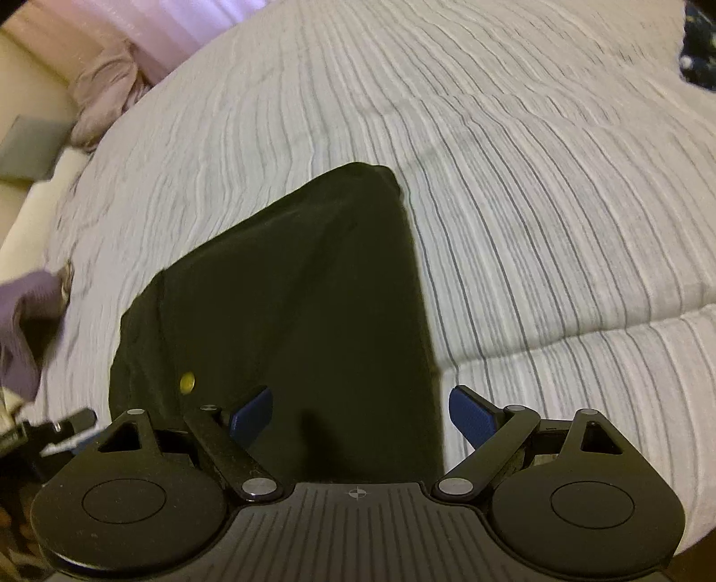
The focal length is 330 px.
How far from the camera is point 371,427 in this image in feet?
0.599

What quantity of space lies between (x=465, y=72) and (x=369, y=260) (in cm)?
26.2

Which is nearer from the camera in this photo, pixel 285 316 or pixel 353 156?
pixel 285 316

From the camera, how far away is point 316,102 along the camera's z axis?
1.197ft

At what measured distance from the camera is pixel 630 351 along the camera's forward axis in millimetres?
149

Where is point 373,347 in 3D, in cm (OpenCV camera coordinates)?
(0.9, 2.2, 19.8)

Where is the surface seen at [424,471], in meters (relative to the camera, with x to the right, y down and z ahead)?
(0.036, 0.088, 0.165)

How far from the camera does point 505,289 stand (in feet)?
0.641

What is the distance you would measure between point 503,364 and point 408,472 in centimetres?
8.3

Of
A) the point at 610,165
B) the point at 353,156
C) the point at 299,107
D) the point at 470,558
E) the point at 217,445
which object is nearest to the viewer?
the point at 470,558

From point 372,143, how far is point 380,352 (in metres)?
0.214

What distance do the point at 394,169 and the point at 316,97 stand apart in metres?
0.201

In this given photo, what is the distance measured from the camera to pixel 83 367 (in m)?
0.399

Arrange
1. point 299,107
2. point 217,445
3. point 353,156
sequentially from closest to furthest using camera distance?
point 217,445
point 353,156
point 299,107

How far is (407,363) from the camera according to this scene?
18.8 centimetres

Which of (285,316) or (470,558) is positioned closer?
(470,558)

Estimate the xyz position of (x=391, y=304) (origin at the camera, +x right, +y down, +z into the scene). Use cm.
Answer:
(1.9, -0.4, 20.1)

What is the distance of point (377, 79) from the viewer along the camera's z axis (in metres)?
0.334

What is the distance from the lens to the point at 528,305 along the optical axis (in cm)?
18.6

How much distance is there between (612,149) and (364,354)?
0.259 m

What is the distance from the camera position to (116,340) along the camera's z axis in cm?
37.0

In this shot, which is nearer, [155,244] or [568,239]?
[568,239]

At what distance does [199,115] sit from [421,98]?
18.68 inches
